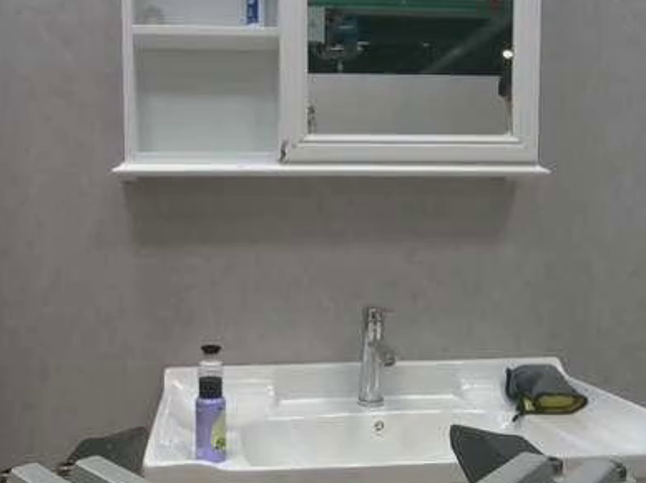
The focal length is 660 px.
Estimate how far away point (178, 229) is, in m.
1.273
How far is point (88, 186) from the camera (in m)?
1.250
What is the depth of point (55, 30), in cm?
121.2
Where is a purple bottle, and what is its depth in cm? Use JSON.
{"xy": [210, 409], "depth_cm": 93.6}
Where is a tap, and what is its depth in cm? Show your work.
Location: (376, 354)
Edge pixels: (375, 406), (381, 308)
Size in the image = sqrt((381 - 375)^2 + (406 - 308)^2) = 98 px
Real size ≈ 19.3 cm
Depth = focal length * real size / size in the image = 660 * 19.3 / 98 = 130.0 cm
